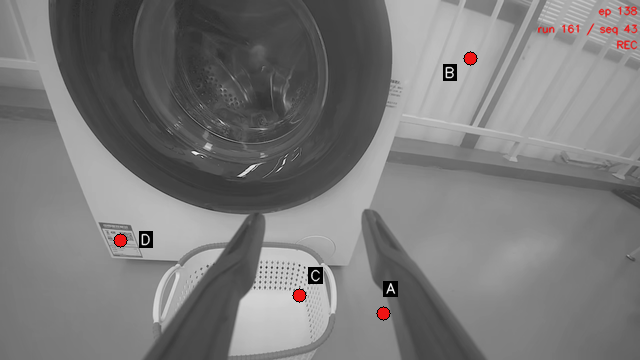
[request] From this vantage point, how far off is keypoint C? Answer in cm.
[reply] 56.1 cm
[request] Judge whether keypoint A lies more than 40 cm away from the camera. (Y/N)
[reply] Y
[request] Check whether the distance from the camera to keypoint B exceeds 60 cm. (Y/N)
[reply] Y
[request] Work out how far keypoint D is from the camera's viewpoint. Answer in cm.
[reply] 51.0 cm
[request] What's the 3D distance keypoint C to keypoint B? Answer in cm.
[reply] 139.7 cm
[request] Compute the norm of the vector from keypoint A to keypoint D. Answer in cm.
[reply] 60.8 cm
